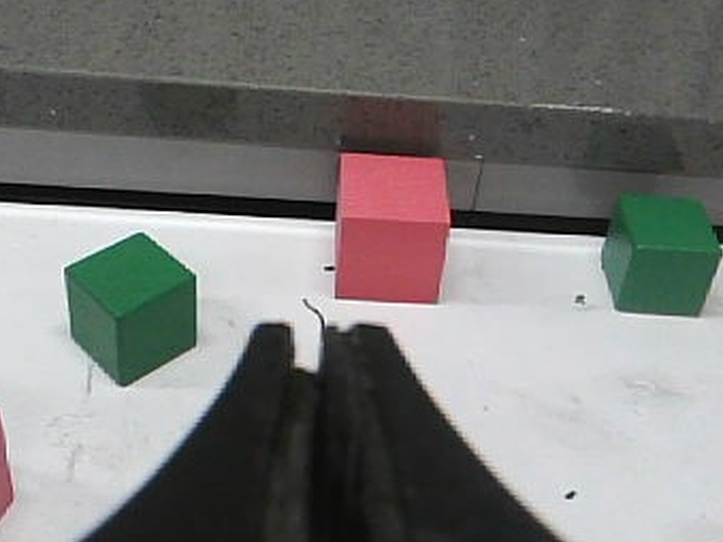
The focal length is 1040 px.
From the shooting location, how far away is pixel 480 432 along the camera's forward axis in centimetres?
53.4

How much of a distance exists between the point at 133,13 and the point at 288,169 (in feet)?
0.45

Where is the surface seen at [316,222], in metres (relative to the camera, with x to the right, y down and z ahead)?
(-0.028, -0.030, 0.647)

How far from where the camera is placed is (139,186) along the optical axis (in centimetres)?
64.2

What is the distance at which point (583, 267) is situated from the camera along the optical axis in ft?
2.09

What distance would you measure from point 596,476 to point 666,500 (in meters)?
0.03

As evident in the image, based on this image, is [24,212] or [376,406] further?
[24,212]

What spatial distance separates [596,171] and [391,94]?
0.447 feet

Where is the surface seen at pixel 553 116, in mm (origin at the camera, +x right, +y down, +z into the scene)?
(110, -89, 598)

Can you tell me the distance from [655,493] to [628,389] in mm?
66

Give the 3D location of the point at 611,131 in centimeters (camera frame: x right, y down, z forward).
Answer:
(14.4, -8.1, 60.5)

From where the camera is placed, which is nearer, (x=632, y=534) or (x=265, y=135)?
(x=632, y=534)

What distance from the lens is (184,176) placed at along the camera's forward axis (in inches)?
24.99

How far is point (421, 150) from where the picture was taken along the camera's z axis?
0.62 m

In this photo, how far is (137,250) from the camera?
21.23 inches

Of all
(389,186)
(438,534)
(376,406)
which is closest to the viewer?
(438,534)

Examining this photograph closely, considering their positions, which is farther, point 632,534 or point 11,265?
point 11,265

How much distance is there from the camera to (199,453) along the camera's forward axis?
0.09 m

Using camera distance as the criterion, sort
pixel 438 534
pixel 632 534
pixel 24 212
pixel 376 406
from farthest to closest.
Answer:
1. pixel 24 212
2. pixel 632 534
3. pixel 376 406
4. pixel 438 534

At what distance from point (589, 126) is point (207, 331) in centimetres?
24.6

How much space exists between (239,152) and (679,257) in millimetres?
258

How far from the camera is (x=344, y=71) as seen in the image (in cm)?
60.5

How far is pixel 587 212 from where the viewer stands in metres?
0.65
